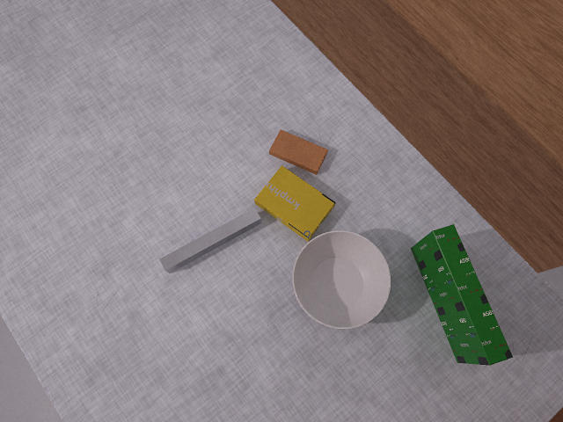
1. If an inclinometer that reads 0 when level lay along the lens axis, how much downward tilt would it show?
73 degrees
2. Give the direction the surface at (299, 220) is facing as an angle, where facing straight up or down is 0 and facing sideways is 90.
0 degrees
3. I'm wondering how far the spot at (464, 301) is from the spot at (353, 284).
5.3 in
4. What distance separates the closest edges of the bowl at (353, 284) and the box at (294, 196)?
0.6 in
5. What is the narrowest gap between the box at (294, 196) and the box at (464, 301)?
4.4 in
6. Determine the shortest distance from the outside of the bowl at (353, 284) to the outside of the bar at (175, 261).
2.8 in
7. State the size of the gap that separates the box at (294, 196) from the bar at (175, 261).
0.4 in
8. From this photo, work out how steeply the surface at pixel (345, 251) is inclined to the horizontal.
43 degrees
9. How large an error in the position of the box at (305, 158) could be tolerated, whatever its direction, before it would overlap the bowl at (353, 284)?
3.8 in
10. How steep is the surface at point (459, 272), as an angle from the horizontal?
0 degrees
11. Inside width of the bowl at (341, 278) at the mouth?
4.4 in
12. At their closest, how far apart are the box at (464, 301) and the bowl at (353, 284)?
1.9 in
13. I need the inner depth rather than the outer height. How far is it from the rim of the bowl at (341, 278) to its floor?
1.5 in
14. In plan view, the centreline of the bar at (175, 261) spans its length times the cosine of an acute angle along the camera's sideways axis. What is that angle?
30 degrees
